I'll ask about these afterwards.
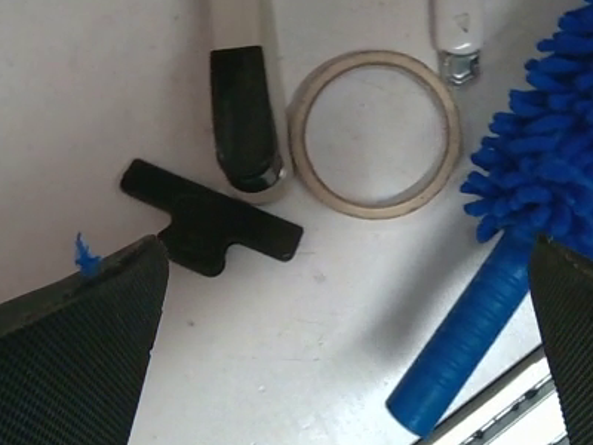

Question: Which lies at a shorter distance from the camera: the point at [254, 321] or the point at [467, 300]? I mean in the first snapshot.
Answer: The point at [467, 300].

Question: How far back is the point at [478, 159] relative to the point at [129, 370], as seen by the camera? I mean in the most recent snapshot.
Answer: About 14 cm.

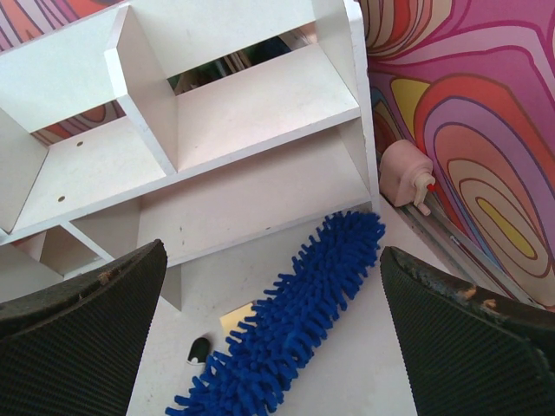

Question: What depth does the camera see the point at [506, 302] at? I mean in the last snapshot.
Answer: About 8 cm.

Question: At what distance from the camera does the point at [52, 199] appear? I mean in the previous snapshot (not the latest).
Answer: About 33 cm.

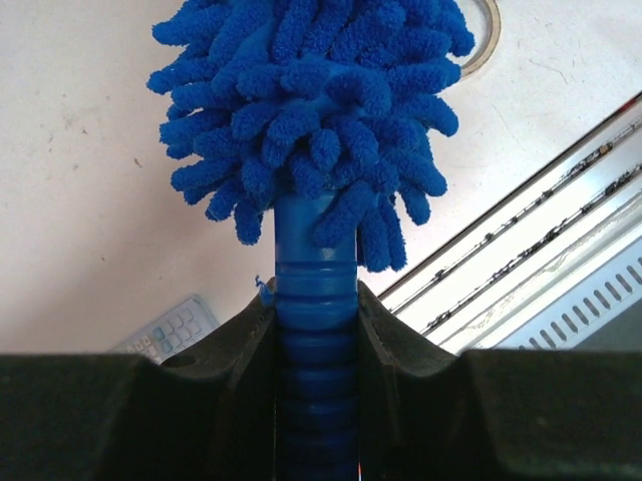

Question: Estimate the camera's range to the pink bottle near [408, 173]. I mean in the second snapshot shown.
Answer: About 49 cm.

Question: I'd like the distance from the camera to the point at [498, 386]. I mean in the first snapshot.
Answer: About 31 cm.

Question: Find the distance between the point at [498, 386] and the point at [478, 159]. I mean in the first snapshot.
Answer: About 13 cm.

